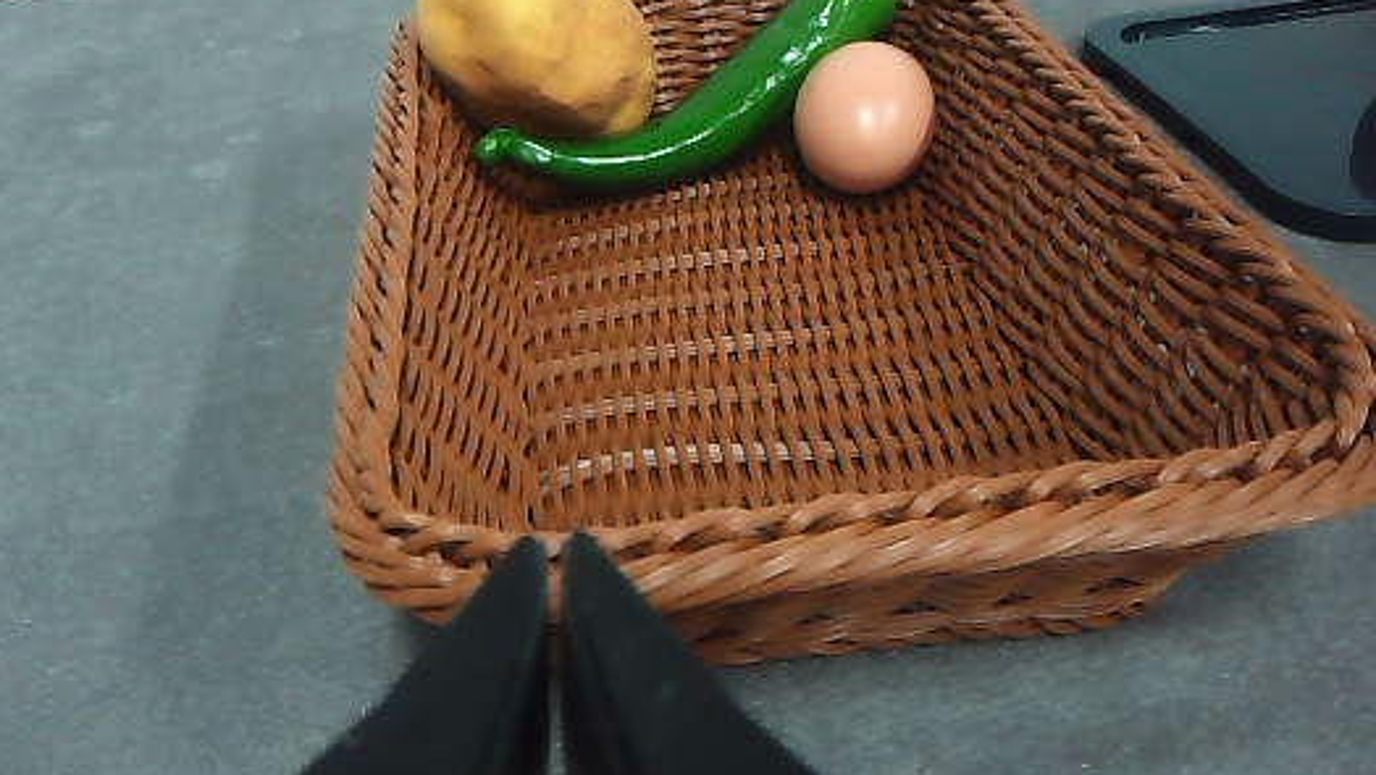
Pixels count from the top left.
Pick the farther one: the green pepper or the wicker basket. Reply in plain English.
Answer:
That's the green pepper.
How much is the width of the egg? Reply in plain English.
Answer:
It's about 42 millimeters across.
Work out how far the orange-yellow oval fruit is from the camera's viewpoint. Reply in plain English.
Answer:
Roughly 357 millimeters.
